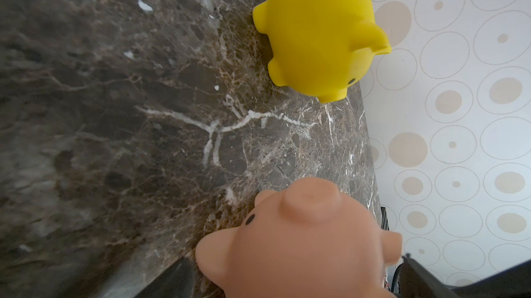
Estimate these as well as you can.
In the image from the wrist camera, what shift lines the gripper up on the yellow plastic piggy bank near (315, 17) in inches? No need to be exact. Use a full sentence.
The alignment correction needed for the yellow plastic piggy bank near (315, 17) in the gripper frame is 1 in right and 4 in up.
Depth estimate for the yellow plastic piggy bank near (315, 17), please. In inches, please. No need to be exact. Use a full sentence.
From the look of it, the yellow plastic piggy bank near (315, 17) is 7 in from the camera.
